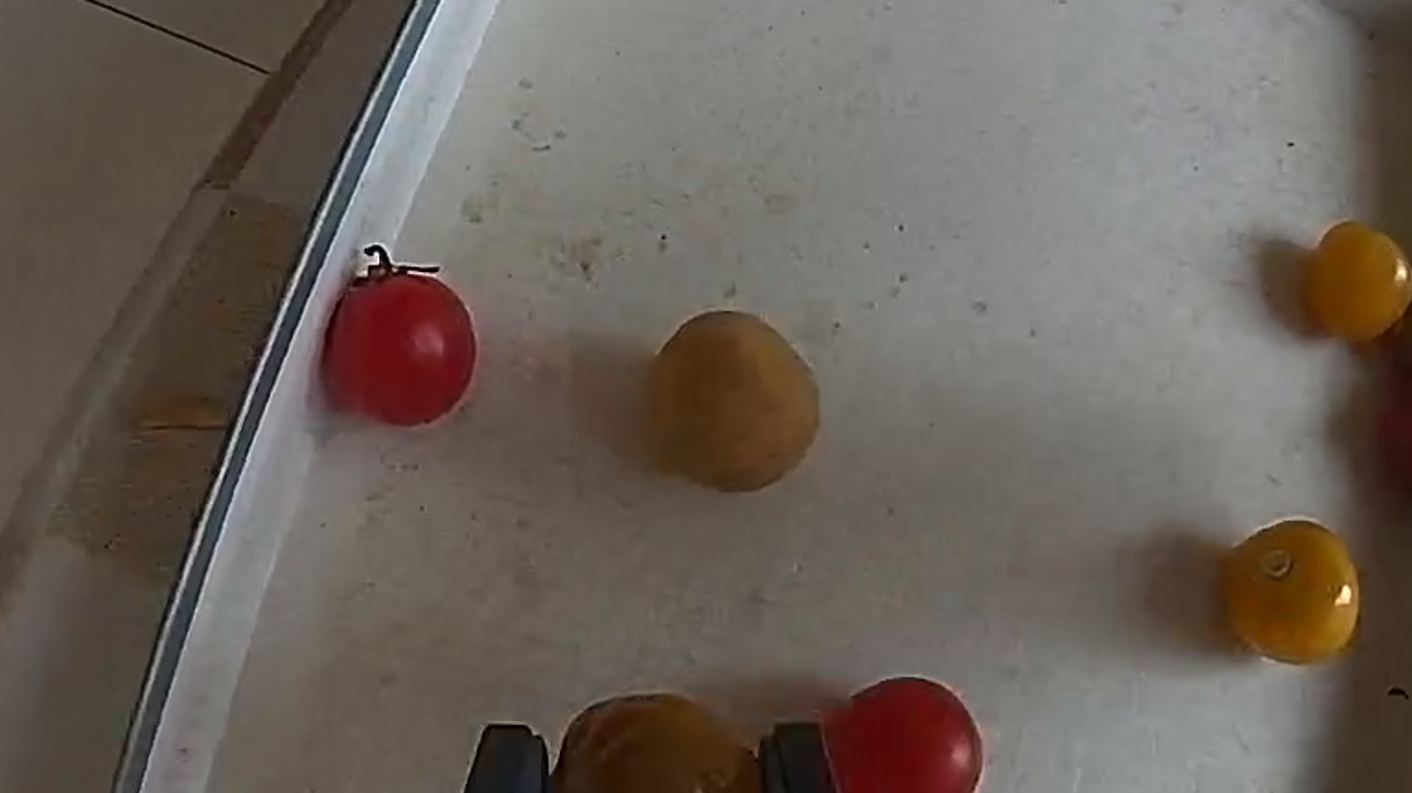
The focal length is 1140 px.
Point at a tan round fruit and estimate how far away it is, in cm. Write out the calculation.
Position in the image: (729, 383)
Edges: (734, 311), (734, 490)
Apparent size = 490 - 311 = 179 px
Physical size ≈ 2.5 cm
Depth = focal length * physical size / apparent size = 1140 * 2.5 / 179 = 15.9 cm
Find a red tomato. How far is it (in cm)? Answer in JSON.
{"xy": [902, 740], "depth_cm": 14.8}
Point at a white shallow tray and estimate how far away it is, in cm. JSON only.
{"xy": [882, 26], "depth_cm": 19.7}
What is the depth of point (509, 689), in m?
0.164
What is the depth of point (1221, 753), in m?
0.171
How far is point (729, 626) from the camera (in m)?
0.169
